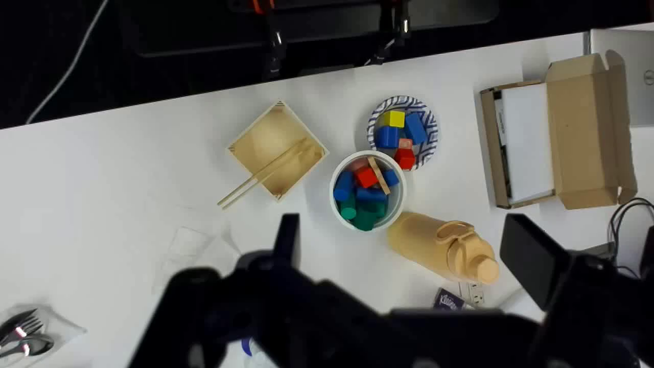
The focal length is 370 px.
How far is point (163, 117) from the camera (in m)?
0.663
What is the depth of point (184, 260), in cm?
68.0
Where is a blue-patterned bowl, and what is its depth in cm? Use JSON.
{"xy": [429, 127], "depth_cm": 76.3}
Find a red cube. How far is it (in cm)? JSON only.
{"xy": [367, 177], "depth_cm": 68.8}
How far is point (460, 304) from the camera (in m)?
0.817
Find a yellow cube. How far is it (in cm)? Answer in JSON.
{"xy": [394, 118], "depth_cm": 73.4}
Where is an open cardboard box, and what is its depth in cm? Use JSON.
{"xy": [526, 143], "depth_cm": 79.9}
